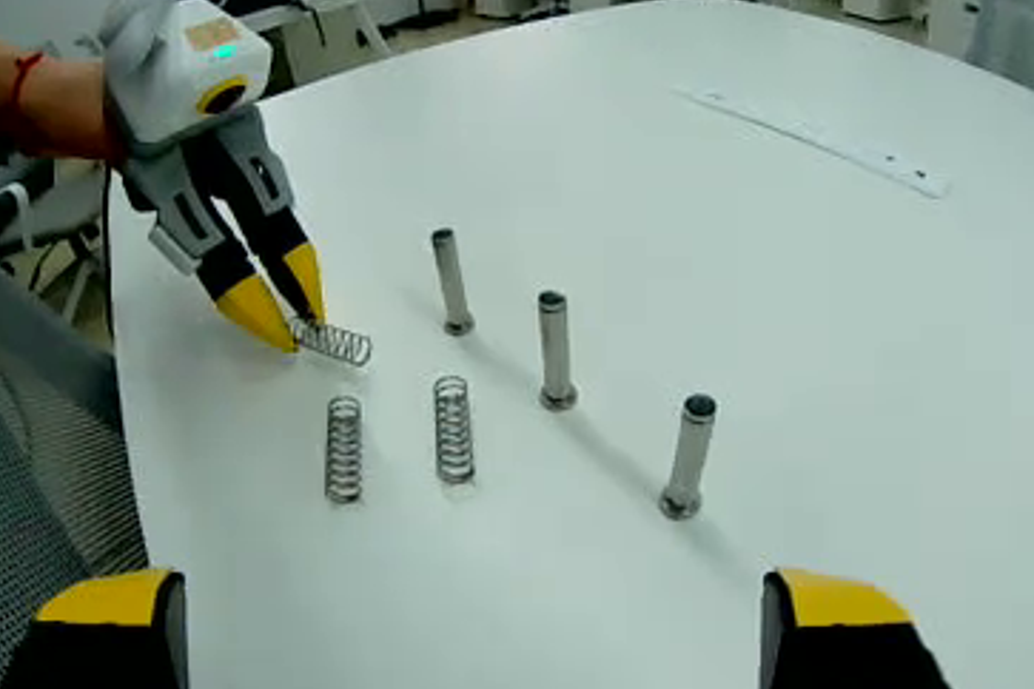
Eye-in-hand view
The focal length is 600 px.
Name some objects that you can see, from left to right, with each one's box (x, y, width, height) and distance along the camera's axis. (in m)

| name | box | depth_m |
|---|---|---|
| silver metal pin | [430, 228, 46, 108] | 0.327 |
| silver metal pin | [538, 290, 40, 120] | 0.272 |
| silver metal pin | [661, 393, 57, 128] | 0.215 |
| white ruler | [678, 88, 273, 111] | 0.446 |

